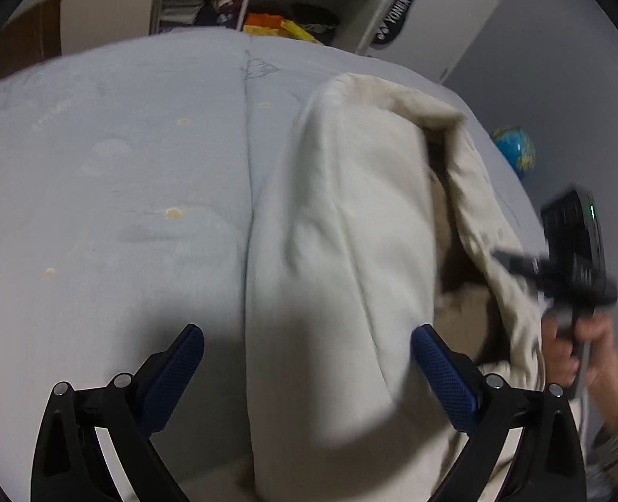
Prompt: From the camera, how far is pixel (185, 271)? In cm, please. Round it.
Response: 16 cm

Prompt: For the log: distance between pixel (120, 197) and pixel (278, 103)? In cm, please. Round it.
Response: 20 cm

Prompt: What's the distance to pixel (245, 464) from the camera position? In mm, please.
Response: 106 mm

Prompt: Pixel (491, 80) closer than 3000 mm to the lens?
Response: yep

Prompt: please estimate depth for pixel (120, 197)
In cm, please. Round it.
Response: 16 cm

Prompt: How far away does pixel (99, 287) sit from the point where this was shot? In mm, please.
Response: 132 mm

